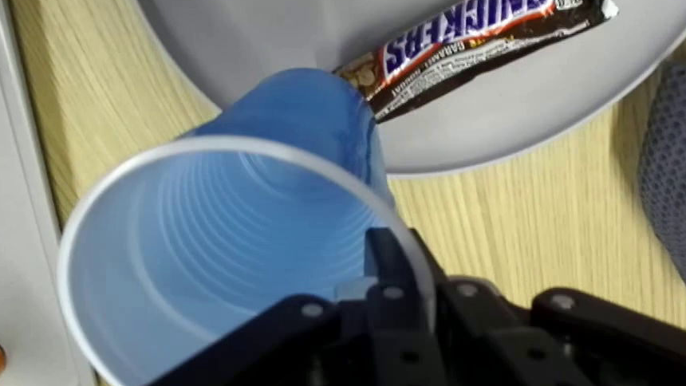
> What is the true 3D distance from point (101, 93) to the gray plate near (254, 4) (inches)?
about 3.9 in
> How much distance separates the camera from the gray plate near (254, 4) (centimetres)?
about 27.5 cm
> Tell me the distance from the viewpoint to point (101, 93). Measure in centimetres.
about 30.3 cm
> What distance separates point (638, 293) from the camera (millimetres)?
about 384 mm
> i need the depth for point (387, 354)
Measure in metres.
about 0.096 m
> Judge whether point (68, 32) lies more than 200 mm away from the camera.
yes
